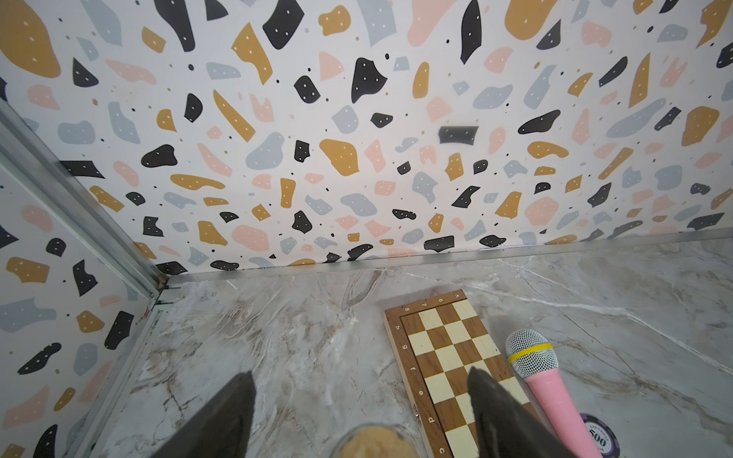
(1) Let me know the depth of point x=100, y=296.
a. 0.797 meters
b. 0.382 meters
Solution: b
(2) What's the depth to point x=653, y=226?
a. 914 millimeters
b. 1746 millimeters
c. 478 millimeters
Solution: c
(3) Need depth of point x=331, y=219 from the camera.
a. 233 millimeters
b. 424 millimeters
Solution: b
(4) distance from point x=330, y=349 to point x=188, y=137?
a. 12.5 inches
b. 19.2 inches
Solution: a
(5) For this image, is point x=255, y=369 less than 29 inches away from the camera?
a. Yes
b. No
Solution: a
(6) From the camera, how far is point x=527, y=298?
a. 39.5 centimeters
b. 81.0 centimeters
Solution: a
